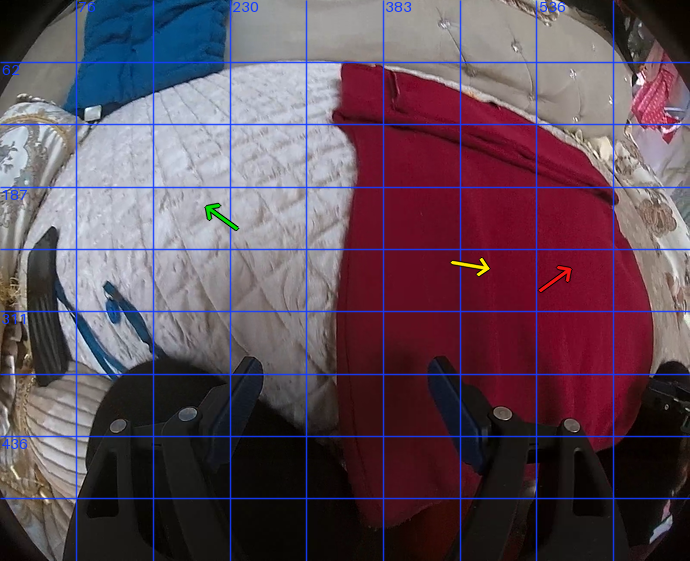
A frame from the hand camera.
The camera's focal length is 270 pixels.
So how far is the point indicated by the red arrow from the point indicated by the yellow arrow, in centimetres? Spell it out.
ten centimetres

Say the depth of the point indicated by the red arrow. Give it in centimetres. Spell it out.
sixteen centimetres

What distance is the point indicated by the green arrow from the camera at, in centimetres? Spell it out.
seventeen centimetres

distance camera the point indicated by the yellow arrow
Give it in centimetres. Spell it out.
fifteen centimetres

